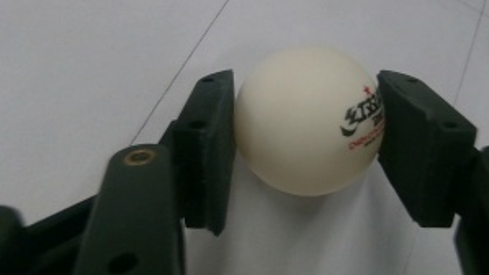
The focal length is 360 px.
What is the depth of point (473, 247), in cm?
7.3
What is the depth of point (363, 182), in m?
0.115
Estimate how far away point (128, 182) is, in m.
0.066
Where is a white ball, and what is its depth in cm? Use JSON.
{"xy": [306, 121], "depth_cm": 7.1}
